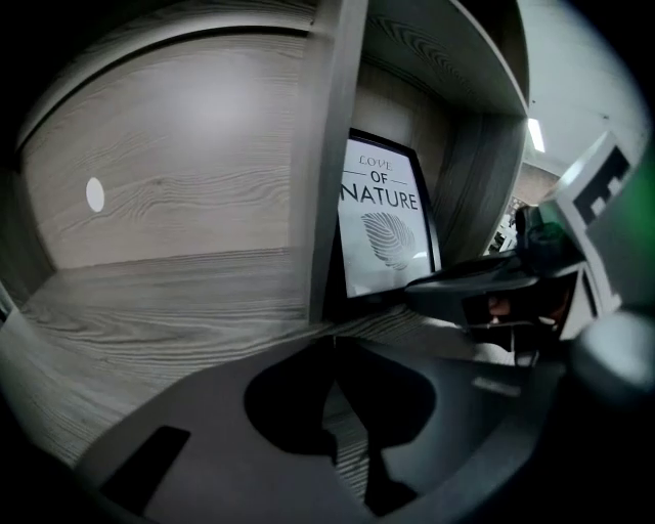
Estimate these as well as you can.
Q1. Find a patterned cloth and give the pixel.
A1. I can't find the patterned cloth in this picture.

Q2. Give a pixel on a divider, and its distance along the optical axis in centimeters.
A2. <328, 154>, 5.7 cm

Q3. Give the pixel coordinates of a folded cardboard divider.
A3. I don't see the folded cardboard divider anywhere in the frame.

